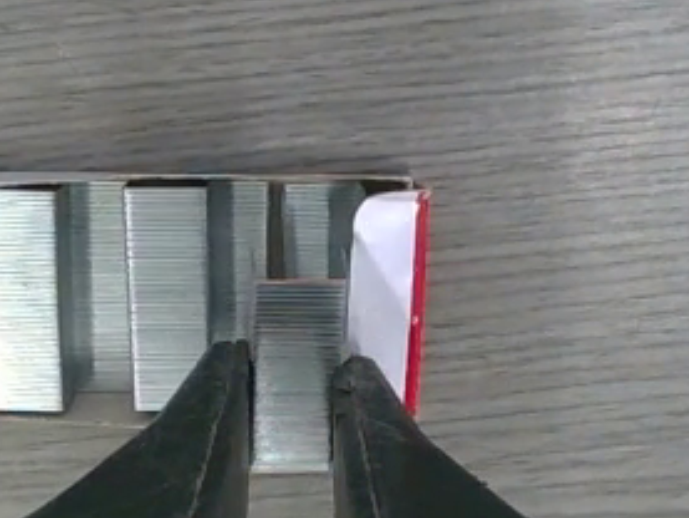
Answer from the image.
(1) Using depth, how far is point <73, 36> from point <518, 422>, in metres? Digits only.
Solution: 0.094
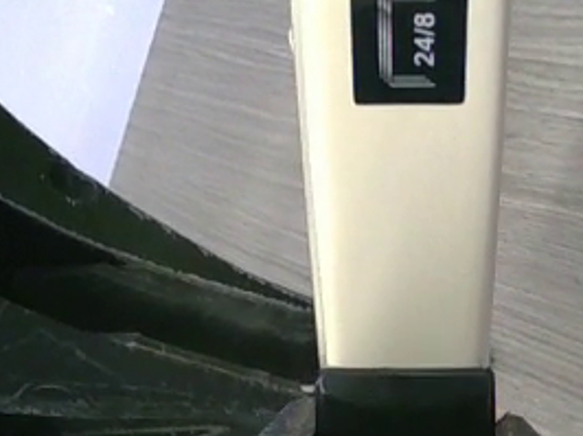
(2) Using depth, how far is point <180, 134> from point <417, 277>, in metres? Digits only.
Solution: 0.454
